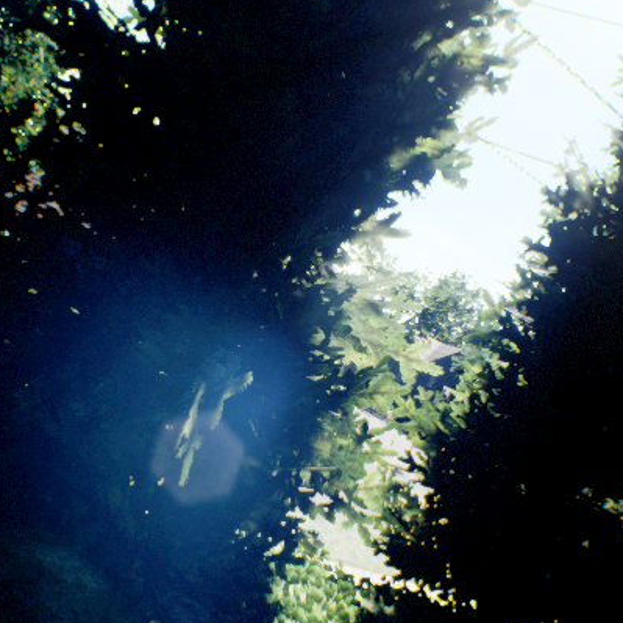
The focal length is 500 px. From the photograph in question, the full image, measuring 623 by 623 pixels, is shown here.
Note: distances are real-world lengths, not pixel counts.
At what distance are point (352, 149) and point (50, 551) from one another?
3491mm

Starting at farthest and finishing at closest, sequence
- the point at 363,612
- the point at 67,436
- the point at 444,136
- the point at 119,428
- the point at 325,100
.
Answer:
the point at 363,612 > the point at 325,100 > the point at 444,136 > the point at 119,428 > the point at 67,436

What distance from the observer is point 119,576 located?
288 cm

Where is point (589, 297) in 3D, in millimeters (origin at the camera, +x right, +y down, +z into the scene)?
(3259, -142, 5965)

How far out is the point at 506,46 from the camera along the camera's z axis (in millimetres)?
5088

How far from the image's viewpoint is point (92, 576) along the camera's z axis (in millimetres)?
3033

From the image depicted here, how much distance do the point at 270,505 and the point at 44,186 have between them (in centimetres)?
270

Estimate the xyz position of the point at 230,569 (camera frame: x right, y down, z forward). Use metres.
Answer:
(-0.56, 1.77, 3.29)

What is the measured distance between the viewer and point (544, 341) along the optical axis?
254 inches

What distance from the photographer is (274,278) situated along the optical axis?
3373 millimetres

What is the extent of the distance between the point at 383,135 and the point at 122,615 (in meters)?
3.67

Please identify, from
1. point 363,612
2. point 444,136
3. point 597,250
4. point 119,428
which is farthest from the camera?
point 597,250

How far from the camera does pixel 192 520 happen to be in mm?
3620

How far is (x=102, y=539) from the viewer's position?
3.15m

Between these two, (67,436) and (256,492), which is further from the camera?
(256,492)

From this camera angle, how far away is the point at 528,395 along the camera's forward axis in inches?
247

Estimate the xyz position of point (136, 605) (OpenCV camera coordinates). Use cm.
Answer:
(-107, 180, 292)

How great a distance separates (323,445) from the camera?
3.26 metres

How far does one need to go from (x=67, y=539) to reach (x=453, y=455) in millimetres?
5350

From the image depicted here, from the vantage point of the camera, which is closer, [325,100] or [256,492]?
[256,492]

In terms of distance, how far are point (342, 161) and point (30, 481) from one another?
10.6 feet

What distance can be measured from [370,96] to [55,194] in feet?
8.34

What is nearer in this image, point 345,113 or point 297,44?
point 297,44
